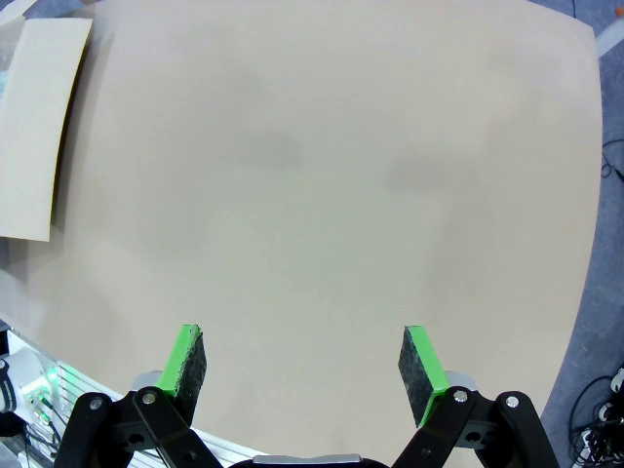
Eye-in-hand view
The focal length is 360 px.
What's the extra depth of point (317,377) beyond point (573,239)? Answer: 118 millimetres.
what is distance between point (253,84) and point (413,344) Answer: 377 millimetres.
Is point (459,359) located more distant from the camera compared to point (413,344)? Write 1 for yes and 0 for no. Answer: 1
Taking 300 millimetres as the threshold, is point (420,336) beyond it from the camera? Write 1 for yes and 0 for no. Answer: 0
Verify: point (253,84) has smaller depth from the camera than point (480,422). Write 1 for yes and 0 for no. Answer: 0
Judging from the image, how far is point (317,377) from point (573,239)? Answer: 315 millimetres.
